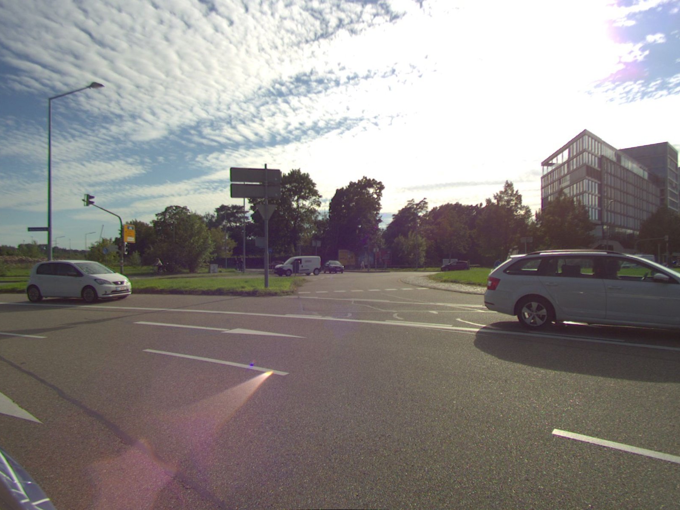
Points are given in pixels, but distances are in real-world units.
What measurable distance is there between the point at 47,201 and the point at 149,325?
16598 millimetres

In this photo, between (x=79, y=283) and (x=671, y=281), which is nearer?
(x=671, y=281)

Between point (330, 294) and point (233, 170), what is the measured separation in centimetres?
612

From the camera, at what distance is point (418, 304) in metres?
12.6

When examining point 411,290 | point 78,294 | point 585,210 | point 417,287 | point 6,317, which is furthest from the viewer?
point 585,210

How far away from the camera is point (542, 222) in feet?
212

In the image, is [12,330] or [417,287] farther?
[417,287]

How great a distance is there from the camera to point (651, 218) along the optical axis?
78.3 meters

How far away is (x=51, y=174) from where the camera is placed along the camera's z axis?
2203 centimetres

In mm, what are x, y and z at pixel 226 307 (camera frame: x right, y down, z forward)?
(-3482, 1582, 13036)

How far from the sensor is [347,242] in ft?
238

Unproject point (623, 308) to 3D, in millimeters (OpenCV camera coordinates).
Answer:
(4811, 877, 7159)

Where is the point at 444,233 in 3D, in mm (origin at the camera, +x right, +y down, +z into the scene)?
(15687, -3198, 63654)

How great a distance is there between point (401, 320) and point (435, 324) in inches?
45.1

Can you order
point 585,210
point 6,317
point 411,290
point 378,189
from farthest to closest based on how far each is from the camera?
point 378,189, point 585,210, point 411,290, point 6,317

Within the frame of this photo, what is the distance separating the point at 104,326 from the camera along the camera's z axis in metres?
9.83

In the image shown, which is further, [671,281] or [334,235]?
[334,235]

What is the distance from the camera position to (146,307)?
1349cm

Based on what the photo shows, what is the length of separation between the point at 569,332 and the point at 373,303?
622 cm

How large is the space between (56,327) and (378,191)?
64.7m

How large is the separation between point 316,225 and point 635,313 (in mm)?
71689

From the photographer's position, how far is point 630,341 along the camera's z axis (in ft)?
22.9

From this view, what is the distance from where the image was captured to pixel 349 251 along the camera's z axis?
72707 mm
